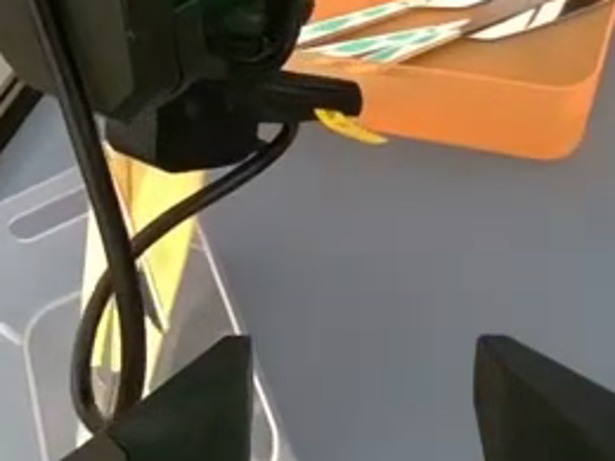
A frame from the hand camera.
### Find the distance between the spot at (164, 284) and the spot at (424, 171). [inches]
6.5

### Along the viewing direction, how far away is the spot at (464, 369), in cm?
36.5

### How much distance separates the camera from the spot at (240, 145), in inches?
10.5

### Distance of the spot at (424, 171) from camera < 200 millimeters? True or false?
False

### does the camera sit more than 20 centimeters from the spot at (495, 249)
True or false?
True

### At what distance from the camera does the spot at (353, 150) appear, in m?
0.452

